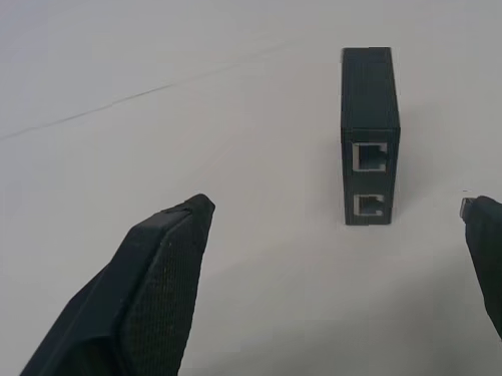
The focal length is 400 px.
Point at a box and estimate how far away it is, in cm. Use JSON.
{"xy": [371, 134], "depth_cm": 12.5}
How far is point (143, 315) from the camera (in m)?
0.06
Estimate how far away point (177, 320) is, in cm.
7.6
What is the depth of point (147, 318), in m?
0.06
